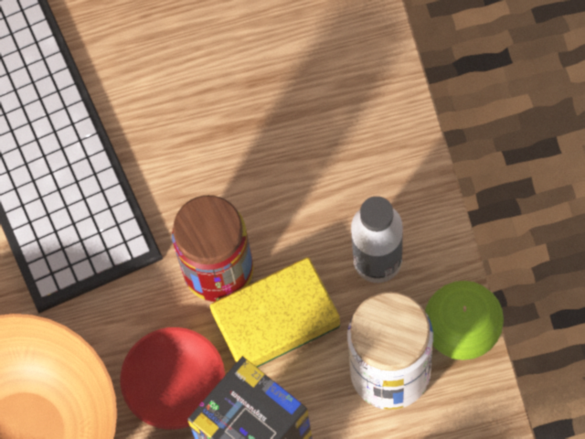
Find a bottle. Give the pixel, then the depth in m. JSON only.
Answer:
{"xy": [377, 240], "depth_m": 2.019}

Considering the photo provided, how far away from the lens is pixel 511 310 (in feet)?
9.429

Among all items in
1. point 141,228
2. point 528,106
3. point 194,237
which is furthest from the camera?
point 528,106

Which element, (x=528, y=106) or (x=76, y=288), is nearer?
(x=76, y=288)

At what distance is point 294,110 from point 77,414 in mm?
367

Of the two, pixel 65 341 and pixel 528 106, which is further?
pixel 528 106

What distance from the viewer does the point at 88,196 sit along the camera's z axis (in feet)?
7.070

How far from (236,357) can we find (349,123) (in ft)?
0.875

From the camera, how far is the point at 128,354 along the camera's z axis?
2096 millimetres

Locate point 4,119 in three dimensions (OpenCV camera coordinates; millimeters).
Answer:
(-282, -98, 2180)

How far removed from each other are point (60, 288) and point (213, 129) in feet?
0.719

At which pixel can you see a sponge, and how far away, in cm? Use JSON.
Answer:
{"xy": [276, 314], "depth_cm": 209.0}

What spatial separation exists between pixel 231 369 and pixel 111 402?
0.175 m

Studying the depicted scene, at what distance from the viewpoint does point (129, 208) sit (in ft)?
7.040

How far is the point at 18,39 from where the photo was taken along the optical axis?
220.6 cm

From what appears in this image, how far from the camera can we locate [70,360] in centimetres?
208.6

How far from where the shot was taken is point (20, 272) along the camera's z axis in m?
2.149

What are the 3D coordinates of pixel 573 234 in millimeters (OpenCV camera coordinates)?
(366, 20, 2902)

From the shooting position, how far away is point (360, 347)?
1.954 metres
